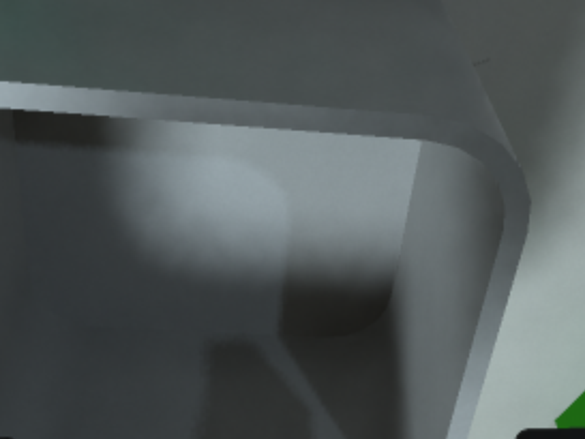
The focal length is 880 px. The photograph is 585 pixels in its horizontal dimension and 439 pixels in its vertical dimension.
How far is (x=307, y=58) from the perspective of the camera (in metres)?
0.131

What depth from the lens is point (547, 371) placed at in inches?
9.31

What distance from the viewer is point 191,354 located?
0.702ft

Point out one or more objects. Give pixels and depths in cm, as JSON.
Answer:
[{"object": "bin", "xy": [202, 255], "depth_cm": 20.8}]

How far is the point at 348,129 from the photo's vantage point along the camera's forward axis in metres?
0.120

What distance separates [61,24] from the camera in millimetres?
133

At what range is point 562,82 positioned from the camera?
189mm
